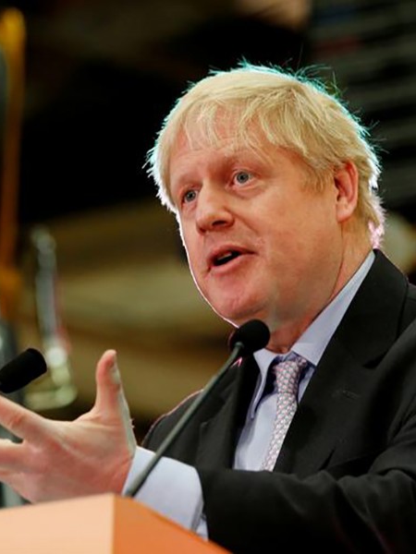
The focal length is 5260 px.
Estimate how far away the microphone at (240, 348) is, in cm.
507.5
